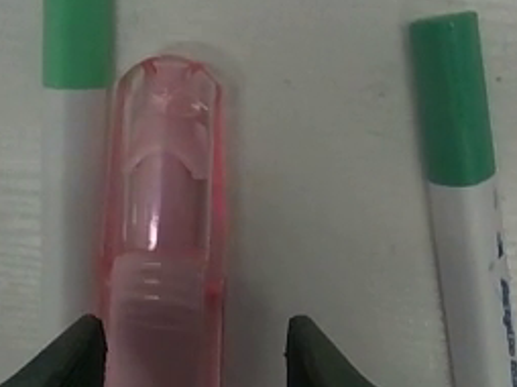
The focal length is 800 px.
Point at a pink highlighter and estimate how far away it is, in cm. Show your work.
Pixel: (165, 184)
Edges: (100, 264), (222, 264)
Size in the image = 222 - 100 = 122 px
Actual size: about 2.4 cm
Distance from the camera = focal length * actual size / size in the image = 800 * 2.4 / 122 = 15.7 cm
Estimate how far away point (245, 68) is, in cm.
15.3
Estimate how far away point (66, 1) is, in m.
0.148
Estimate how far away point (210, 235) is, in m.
0.154
